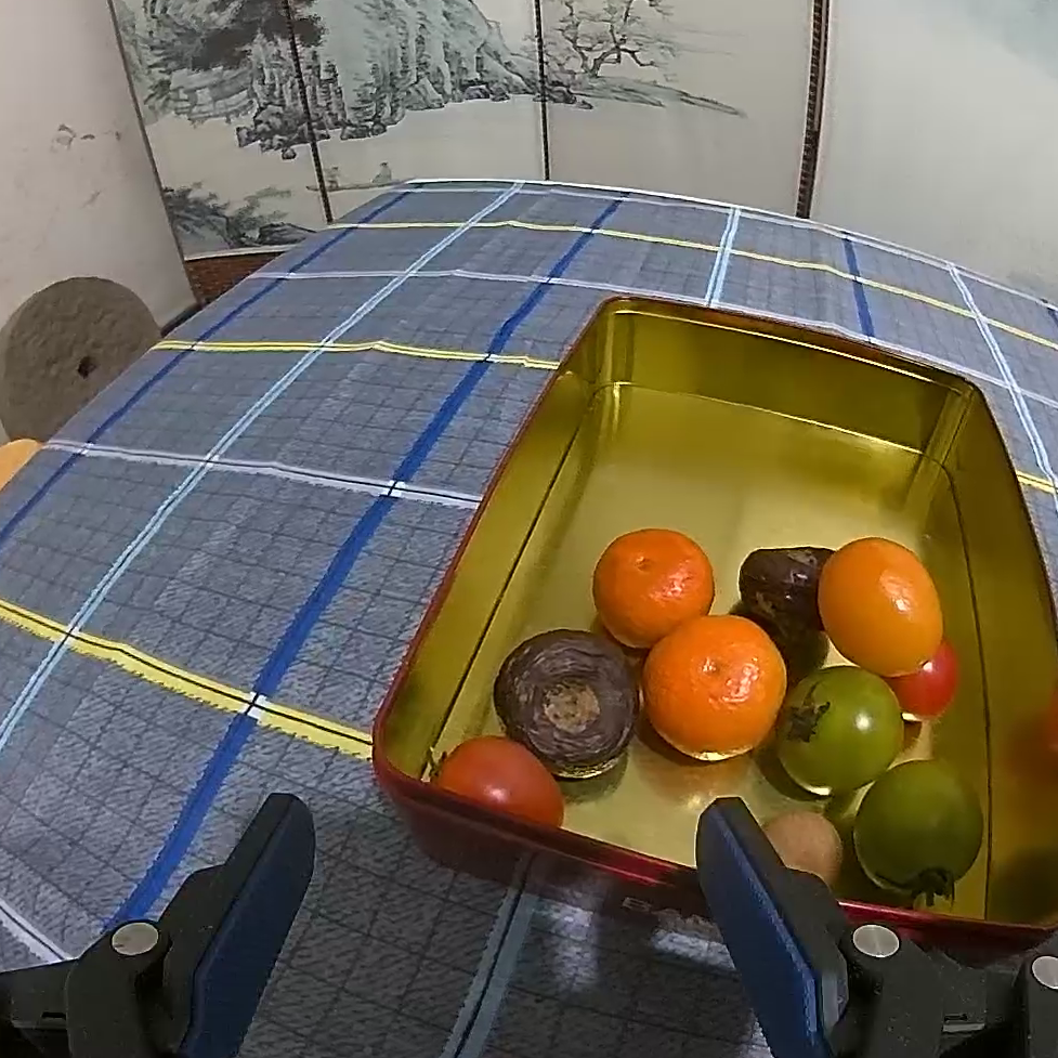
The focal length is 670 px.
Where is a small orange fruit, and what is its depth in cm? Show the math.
Position in the image: (718, 674)
Edges: (714, 615), (714, 759)
Span in pixels = 759 - 615 = 144 px
Physical span ≈ 3.9 cm
Depth = focal length * physical span / span in pixels = 670 * 3.9 / 144 = 18.1 cm
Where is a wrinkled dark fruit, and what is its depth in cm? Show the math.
Position in the image: (562, 689)
Edges: (513, 649), (627, 743)
Span in pixels = sqrt((627 - 513)^2 + (743 - 649)^2) = 148 px
Physical span ≈ 4.0 cm
Depth = focal length * physical span / span in pixels = 670 * 4.0 / 148 = 18.1 cm
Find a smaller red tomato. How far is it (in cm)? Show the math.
Position in the image: (490, 772)
Edges: (451, 753), (564, 801)
Span in pixels = sqrt((564 - 451)^2 + (801 - 753)^2) = 123 px
Physical span ≈ 3.0 cm
Depth = focal length * physical span / span in pixels = 670 * 3.0 / 123 = 16.3 cm
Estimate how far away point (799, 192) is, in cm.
69.8
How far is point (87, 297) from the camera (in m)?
1.167
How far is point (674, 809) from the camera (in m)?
0.178
